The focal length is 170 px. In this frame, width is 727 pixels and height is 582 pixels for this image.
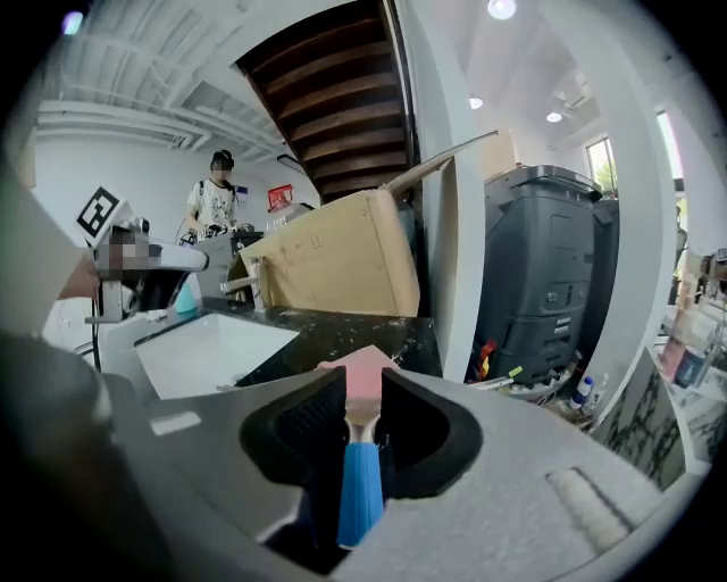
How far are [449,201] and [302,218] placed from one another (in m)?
0.556

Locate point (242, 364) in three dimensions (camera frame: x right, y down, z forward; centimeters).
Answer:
(-23.8, 15.1, 28.0)

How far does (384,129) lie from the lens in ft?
4.346

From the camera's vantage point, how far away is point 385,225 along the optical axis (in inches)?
13.45

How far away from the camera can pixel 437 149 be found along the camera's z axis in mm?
664

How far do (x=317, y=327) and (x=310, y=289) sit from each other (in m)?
0.128

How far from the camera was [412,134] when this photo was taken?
4.852 feet

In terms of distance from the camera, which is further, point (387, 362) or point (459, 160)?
point (459, 160)

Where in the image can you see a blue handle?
[359, 499]

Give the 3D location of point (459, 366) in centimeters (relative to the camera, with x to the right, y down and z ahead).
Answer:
(38.6, 32.1, 60.6)

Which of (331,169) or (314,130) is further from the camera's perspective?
(331,169)

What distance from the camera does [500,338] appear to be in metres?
0.601

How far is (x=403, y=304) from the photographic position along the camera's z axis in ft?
1.353

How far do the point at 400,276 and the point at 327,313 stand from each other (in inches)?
8.65

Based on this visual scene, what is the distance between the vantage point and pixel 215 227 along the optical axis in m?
0.859

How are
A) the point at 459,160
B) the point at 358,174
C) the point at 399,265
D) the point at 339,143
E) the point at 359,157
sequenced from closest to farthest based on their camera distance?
the point at 399,265 → the point at 459,160 → the point at 339,143 → the point at 359,157 → the point at 358,174

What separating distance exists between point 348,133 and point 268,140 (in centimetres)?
132.5

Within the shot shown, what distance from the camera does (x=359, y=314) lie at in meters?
0.445
